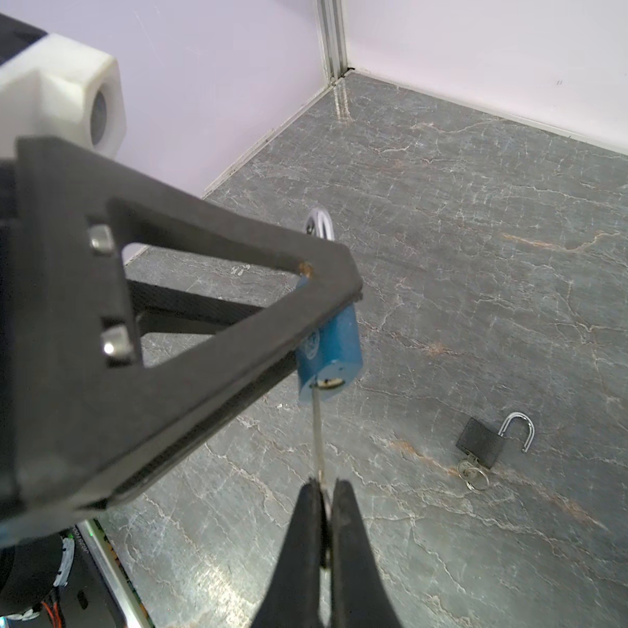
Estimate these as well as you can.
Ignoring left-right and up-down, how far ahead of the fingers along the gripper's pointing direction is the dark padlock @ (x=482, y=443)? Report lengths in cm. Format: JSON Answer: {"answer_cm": 16.2}
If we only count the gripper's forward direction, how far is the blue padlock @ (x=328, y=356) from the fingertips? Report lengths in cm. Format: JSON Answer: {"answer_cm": 2.2}
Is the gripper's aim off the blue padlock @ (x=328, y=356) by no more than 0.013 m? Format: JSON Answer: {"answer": false}
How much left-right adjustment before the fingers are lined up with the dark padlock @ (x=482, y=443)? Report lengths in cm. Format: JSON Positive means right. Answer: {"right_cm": 14.4}
